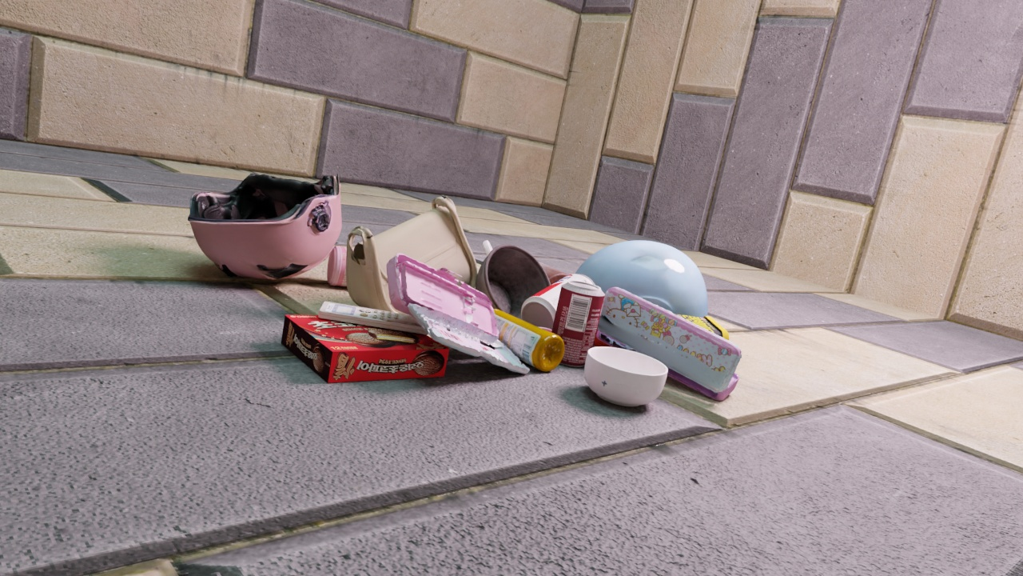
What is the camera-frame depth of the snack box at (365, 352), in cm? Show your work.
Edge pixels: (281, 342), (445, 370)
Real size parallel to the image plane ≈ 20.1 cm
Size in the image = √((445 - 281)² + (370 - 342)²) = 166 px
Focal length ≈ 730 px
Distance from the camera = focal length · real size / size in the image = 730 · 20.1 / 166 = 88.4 cm
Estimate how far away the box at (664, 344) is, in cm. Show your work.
Edge pixels: (603, 310), (736, 376)
Real size parallel to the image plane ≈ 21.6 cm
Size in the image = √((736 - 603)² + (376 - 310)²) = 148 px
Distance from the camera = focal length · real size / size in the image = 730 · 21.6 / 148 = 106.5 cm
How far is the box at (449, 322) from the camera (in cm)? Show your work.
Edge pixels: (388, 285), (529, 370)
Real size parallel to the image plane ≈ 20.9 cm
Size in the image = √((529 - 388)² + (370 - 285)²) = 165 px
Distance from the camera = focal length · real size / size in the image = 730 · 20.9 / 165 = 92.5 cm
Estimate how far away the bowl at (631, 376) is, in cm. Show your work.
Edge pixels: (584, 376), (667, 376)
Real size parallel to the image plane ≈ 10.6 cm
Size in the image = 667 - 584 = 83 px
Distance from the camera = focal length · real size / size in the image = 730 · 10.6 / 83 = 93.2 cm
